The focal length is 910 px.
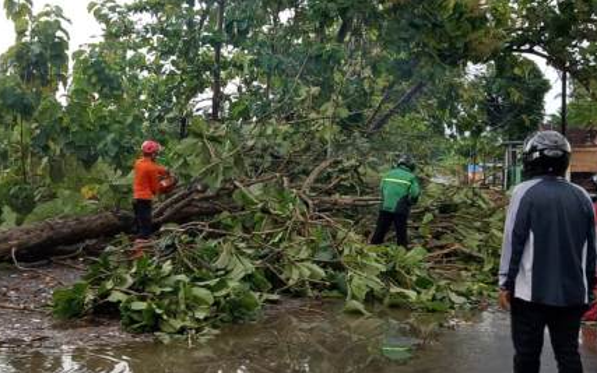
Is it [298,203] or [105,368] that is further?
[298,203]

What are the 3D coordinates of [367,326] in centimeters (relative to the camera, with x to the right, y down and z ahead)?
(67, 137, 899)

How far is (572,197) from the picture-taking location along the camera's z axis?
537 cm

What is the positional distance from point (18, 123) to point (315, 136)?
4.55 m

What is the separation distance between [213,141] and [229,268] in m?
2.83

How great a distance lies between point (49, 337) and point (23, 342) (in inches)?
11.9

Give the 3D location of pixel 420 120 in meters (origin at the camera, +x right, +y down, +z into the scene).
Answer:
(2.32, -1.26, 17.39)

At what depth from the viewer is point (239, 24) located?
15.4 meters

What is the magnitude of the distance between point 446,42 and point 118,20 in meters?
6.29

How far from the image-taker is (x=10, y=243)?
11079mm

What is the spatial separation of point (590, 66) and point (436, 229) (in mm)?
5562

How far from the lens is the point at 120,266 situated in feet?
31.9

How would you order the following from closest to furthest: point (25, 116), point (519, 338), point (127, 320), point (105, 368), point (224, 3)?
point (519, 338)
point (105, 368)
point (127, 320)
point (25, 116)
point (224, 3)

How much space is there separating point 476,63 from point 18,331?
10377mm

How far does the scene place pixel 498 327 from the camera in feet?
30.1

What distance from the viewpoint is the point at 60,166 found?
13.8m

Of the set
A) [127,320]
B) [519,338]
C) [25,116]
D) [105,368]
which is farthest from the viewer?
[25,116]

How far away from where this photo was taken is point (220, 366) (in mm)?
7183

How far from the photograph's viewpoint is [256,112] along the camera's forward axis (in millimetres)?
14866

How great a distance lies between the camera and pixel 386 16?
1484 cm

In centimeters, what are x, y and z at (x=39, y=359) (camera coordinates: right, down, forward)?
(-209, 140, 728)

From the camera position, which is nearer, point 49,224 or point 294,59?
point 49,224

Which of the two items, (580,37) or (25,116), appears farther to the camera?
(580,37)
